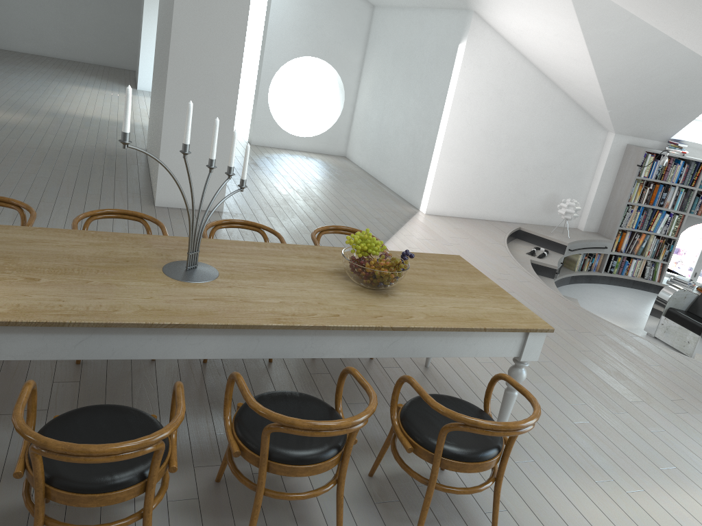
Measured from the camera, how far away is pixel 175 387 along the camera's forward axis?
2204mm

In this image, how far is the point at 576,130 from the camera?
27.9 ft

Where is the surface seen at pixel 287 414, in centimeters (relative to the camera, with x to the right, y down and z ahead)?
(-26, 70, 251)

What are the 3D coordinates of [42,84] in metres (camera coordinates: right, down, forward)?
(-6.19, -3.22, 12.22)

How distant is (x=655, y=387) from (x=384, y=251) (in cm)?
265

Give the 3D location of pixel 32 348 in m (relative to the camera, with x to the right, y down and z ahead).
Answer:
(-1.21, 0.40, 2.30)

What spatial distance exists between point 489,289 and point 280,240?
1.35 meters

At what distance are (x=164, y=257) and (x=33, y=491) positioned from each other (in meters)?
1.15

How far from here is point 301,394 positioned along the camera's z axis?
2.66m

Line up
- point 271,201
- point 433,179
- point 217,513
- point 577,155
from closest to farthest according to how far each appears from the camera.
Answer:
point 217,513 → point 271,201 → point 433,179 → point 577,155

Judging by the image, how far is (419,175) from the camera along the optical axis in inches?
331

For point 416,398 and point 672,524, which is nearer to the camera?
point 416,398

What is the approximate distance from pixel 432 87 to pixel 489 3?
1.56 m

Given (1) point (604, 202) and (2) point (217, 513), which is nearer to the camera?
(2) point (217, 513)

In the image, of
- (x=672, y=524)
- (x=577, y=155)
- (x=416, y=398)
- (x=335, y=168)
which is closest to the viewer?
(x=416, y=398)

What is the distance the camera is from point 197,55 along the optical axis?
233 inches

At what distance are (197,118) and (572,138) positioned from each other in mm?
5246

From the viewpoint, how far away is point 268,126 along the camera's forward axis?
1045 centimetres

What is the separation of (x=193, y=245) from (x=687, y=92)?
6850 mm

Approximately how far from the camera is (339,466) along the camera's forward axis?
2525 millimetres

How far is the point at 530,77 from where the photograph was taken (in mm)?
7975

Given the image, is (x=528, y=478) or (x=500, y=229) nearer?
(x=528, y=478)

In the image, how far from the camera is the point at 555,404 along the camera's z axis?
401 centimetres
